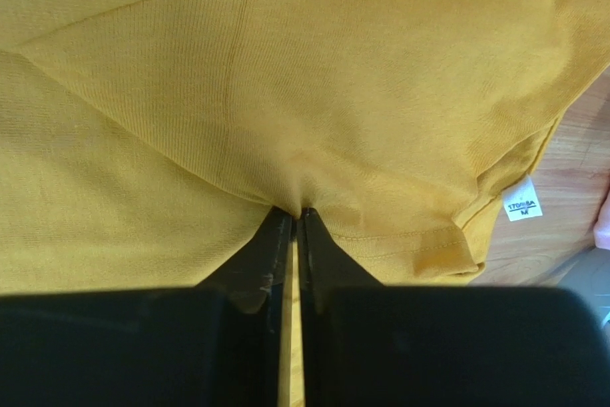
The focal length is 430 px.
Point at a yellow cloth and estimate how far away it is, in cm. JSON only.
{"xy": [150, 81], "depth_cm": 10.4}
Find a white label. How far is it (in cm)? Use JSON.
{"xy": [523, 208], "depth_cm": 19.4}
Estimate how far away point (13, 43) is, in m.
0.088
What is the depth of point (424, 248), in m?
0.197
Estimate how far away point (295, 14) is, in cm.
11.2
